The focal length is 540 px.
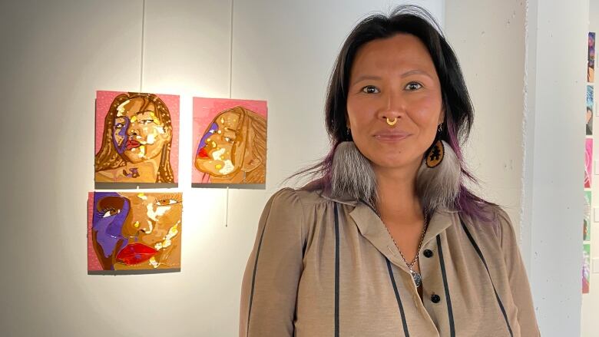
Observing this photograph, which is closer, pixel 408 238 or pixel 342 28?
pixel 408 238

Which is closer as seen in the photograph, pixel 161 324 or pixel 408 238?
pixel 408 238

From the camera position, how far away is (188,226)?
2646 millimetres

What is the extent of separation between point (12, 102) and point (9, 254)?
26.8 inches

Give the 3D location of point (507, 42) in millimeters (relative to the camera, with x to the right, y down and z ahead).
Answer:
(903, -545, 2324)

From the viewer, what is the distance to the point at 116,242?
8.22 ft

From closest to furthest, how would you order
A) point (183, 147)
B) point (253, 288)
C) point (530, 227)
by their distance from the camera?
1. point (253, 288)
2. point (530, 227)
3. point (183, 147)

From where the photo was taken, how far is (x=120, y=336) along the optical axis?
8.33ft

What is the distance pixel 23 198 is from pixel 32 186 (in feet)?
0.21

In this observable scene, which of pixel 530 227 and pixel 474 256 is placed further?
pixel 530 227

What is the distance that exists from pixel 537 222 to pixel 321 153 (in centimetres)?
114

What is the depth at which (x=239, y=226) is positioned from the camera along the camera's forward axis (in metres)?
2.73

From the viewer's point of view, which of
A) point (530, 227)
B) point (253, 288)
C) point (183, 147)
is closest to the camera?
point (253, 288)

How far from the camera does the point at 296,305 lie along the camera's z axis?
1.17 metres

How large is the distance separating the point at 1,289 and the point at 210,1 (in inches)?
65.3

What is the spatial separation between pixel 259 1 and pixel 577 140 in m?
1.65

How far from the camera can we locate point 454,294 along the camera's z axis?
3.97 feet

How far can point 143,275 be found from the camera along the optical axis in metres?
2.57

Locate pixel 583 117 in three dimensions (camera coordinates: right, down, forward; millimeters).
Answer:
(1224, -222, 2316)

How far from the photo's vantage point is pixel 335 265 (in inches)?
46.3

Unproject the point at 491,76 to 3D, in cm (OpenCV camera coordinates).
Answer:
(87, -42, 242)

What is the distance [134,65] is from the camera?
101 inches

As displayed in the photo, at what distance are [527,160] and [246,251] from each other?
140cm
